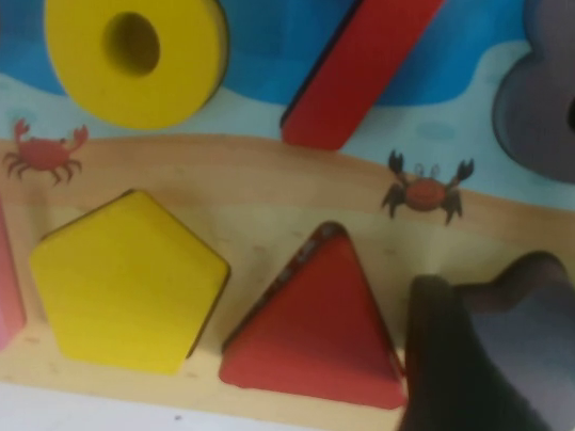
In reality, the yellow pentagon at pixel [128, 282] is 1.3 in wide.
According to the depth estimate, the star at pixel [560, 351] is 4.5 in from the camera.
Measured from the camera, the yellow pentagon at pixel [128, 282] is 4.8 in away.
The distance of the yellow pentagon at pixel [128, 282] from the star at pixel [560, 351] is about 3.1 in.
